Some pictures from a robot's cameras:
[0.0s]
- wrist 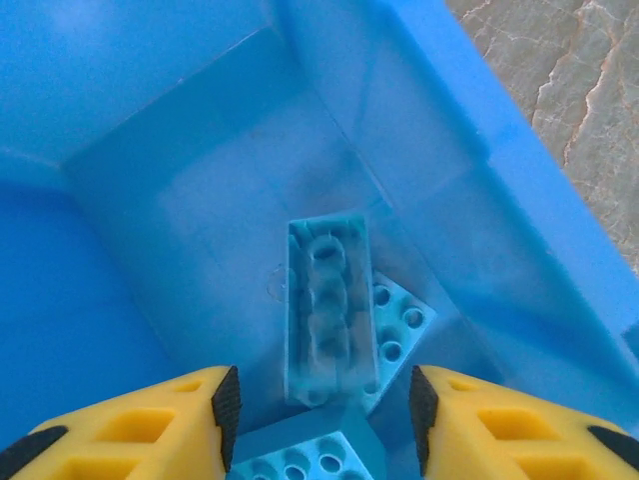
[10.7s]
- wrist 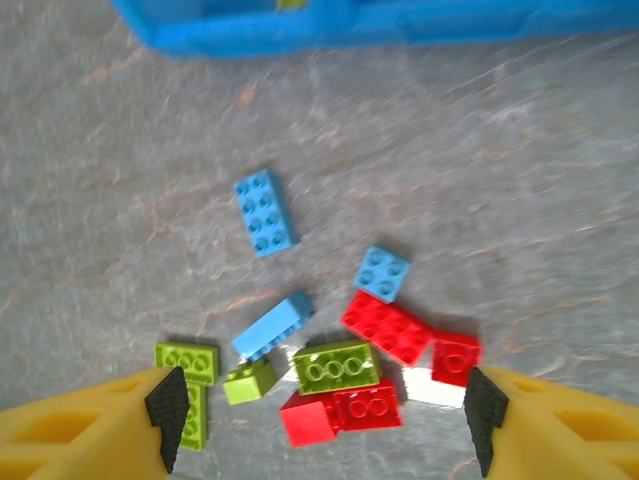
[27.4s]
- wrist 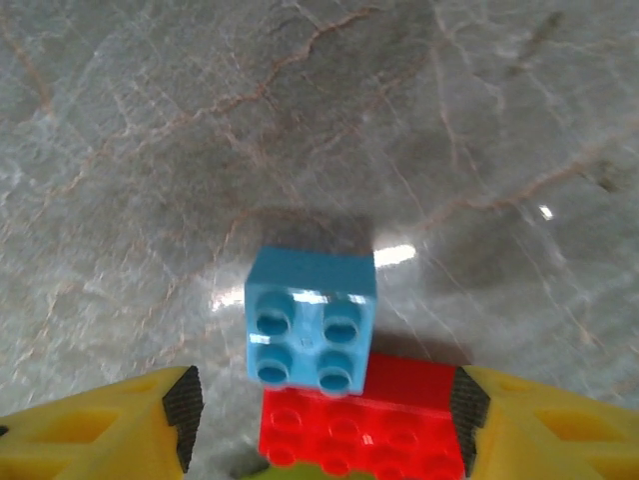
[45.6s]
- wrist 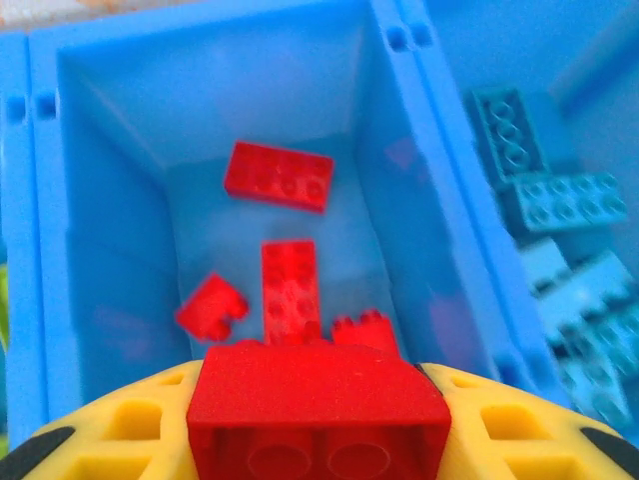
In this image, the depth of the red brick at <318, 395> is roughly 2.6 in.
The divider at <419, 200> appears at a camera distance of 6.4 in.
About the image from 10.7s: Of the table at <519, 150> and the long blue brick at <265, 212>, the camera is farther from the long blue brick.
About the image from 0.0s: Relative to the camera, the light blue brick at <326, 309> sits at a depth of 6.0 in.
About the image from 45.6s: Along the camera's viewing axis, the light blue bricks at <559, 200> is 9.4 in out.
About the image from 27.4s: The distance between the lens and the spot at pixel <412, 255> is 4.2 in.
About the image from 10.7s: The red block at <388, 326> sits 11.3 in from the camera.
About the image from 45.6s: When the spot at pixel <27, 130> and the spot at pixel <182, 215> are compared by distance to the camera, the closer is the spot at pixel <27, 130>.
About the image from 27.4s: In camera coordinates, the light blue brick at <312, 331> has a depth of 3.8 in.
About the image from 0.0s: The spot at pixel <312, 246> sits 6.1 in from the camera.
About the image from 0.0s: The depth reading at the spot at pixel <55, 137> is 6.7 in.
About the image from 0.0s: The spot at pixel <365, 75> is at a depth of 4.4 in.
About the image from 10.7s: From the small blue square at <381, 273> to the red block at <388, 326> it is 1.6 in.
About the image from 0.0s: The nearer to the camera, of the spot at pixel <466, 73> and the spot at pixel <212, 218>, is the spot at pixel <466, 73>.
